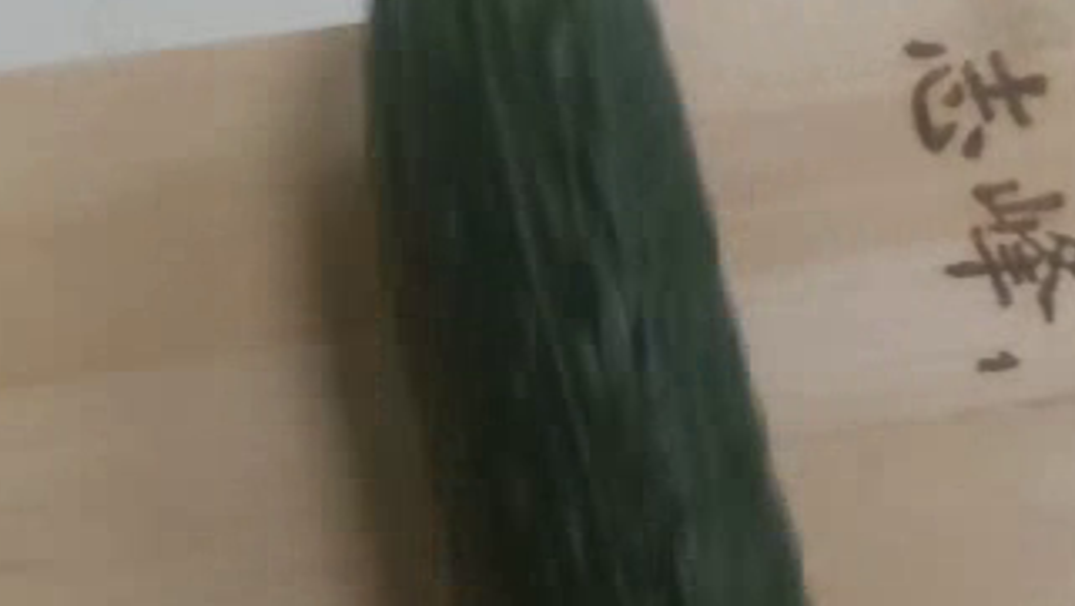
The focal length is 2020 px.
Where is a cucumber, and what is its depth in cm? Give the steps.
Position in the image: (611, 510)
Endpoints: (442, 532), (769, 445)
Size in pixels = sqrt((769 - 442)^2 + (532 - 445)^2) = 338 px
Actual size: about 3.7 cm
Depth = focal length * actual size / size in pixels = 2020 * 3.7 / 338 = 22.1 cm
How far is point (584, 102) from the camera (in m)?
0.224
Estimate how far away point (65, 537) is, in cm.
26.0
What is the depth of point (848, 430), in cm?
27.1
